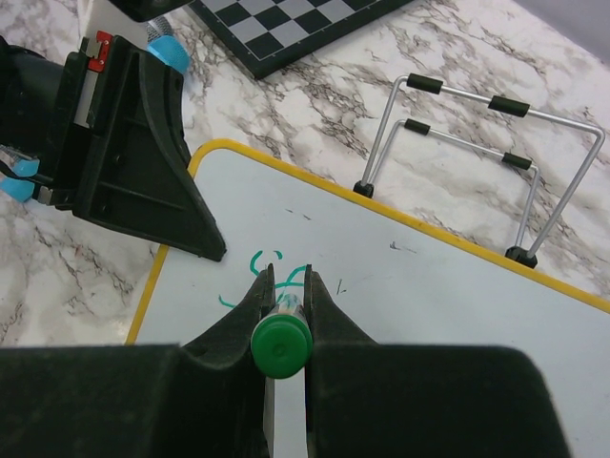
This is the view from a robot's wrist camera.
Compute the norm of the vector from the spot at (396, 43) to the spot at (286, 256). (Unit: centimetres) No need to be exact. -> 37 centimetres
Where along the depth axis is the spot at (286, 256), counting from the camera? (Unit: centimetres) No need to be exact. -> 22 centimetres
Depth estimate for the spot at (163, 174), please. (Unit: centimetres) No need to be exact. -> 22 centimetres
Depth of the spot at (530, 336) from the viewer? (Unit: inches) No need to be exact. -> 8 inches
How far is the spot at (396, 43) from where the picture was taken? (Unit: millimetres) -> 466 millimetres
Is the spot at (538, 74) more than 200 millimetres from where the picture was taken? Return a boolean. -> True
